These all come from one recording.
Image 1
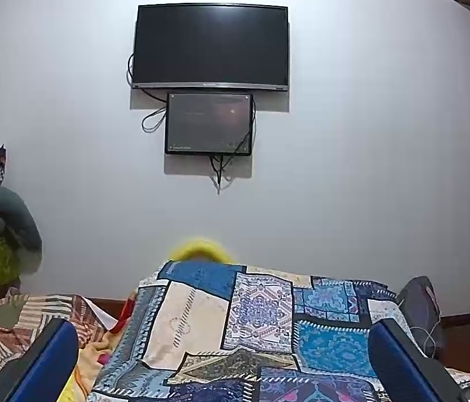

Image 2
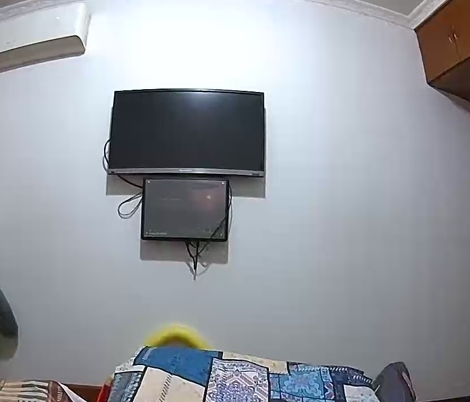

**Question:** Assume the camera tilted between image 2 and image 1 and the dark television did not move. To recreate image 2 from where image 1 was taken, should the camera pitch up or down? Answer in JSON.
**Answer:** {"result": "up"}

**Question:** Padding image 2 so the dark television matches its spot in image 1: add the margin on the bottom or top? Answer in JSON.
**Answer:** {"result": "bottom"}

